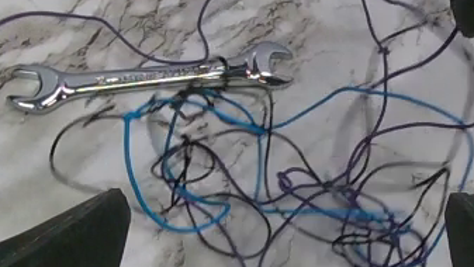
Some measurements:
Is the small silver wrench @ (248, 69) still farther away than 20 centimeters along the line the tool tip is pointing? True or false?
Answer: false
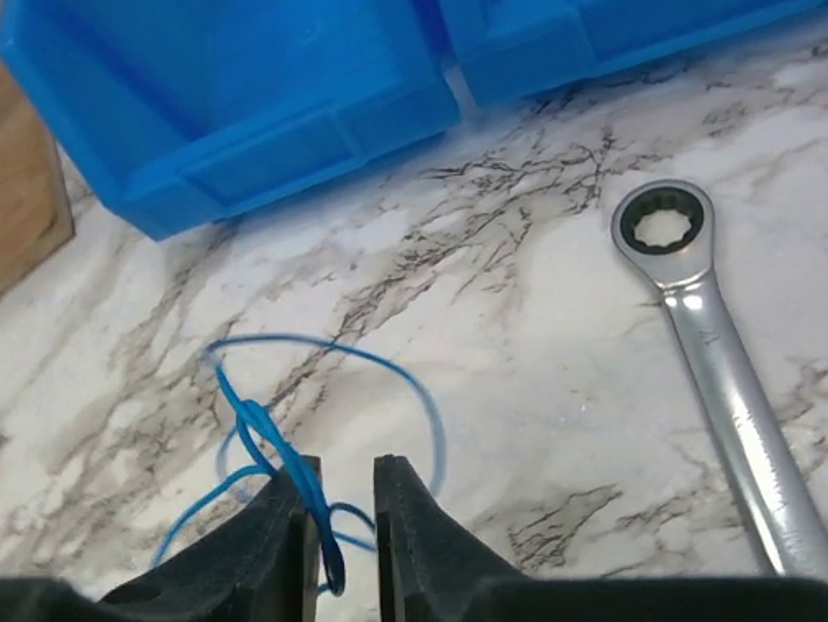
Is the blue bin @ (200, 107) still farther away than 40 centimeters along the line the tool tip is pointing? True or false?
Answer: false
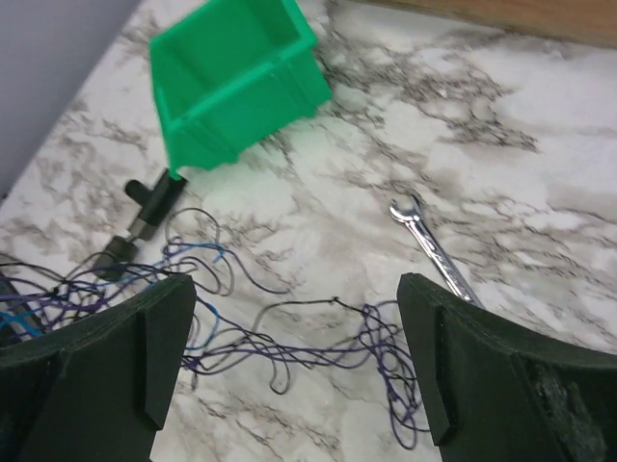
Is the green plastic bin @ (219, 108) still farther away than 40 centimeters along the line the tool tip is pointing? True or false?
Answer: false
